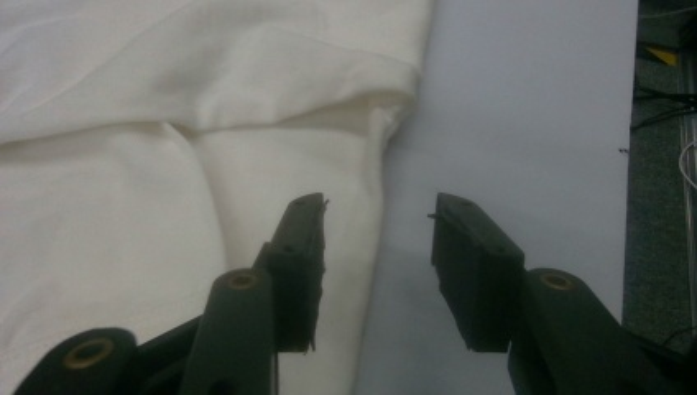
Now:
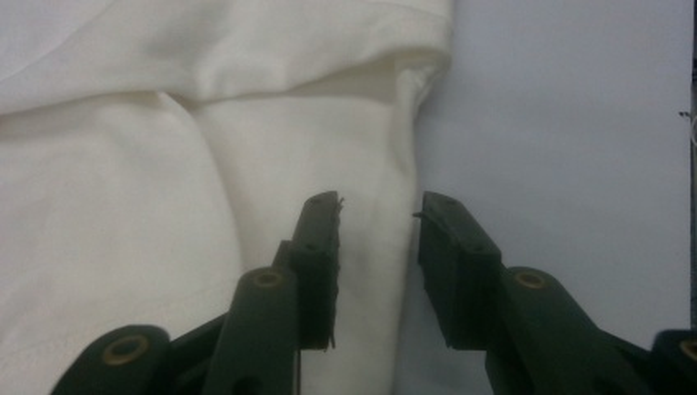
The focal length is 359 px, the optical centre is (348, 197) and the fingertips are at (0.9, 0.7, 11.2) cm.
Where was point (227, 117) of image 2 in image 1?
[222, 145]
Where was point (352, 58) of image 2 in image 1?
[332, 96]
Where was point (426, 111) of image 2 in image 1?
[395, 143]
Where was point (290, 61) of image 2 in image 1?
[278, 98]
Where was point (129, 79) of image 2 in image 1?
[138, 111]
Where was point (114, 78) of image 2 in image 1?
[121, 109]
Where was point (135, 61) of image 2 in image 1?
[144, 96]
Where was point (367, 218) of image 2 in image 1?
[338, 236]
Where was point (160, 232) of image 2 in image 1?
[153, 246]
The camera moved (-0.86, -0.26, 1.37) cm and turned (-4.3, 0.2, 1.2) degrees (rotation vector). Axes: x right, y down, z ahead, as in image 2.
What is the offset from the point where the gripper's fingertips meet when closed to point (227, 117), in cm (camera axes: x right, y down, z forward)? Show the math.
Same point in image 1: (222, 145)
Lens distortion: small
With the camera's turn undone = (222, 145) rotated by (4.3, -0.2, -1.2) degrees = (218, 120)
Shift in x = 218 - 227 = -9 px, too small to triangulate
Estimated depth: about 12.8 cm
Right of the camera = (x - centre x) * depth / focal length = (227 - 348) * 12.8 / 359 = -4.3 cm
Down from the camera = (y - centre y) * depth / focal length = (117 - 197) * 12.8 / 359 = -2.9 cm
Offset = (right, down, depth) - fingertips = (-4.3, -2.9, 12.8) - (0.9, 0.7, 11.2) = (-5.2, -3.6, 1.6) cm
Would the fingertips close on that exact spot? no
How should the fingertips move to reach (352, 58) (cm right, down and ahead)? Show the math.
Same point in image 1: (332, 96)
Lens distortion: small
With the camera's turn undone = (332, 96) rotated by (4.3, -0.2, -1.2) degrees = (328, 67)
Shift in x = 328 - 352 = -24 px
Pixels from centre = 328 - 348 = -20 px
Depth = (focal length * move right - pixels from centre * move ahead) / shift = (359 * (-0.86) - (-20) * 1.37) / (-24) = (-308.74 - (-27.4)) / (-24) = -281.34 / (-24) = 11.7 cm
Right of the camera = (x - centre x) * depth / focal length = (352 - 348) * 11.7 / 359 = 0.1 cm
Down from the camera = (y - centre y) * depth / focal length = (58 - 197) * 11.7 / 359 = -4.5 cm
Offset = (right, down, depth) - fingertips = (0.1, -4.5, 11.7) - (0.9, 0.7, 11.2) = (-0.8, -5.2, 0.5) cm
Would the fingertips close on that exact spot? no
